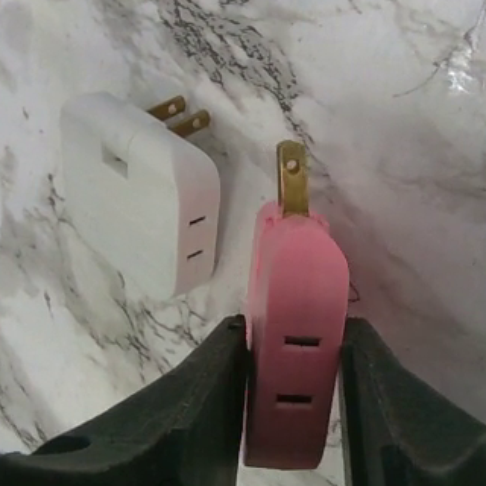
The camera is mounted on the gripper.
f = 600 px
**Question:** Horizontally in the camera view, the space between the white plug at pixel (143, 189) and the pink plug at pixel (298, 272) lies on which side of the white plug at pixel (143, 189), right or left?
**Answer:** Right.

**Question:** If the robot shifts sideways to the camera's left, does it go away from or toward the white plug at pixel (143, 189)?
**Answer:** Toward.

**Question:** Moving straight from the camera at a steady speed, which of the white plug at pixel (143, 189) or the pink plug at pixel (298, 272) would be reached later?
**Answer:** The white plug.

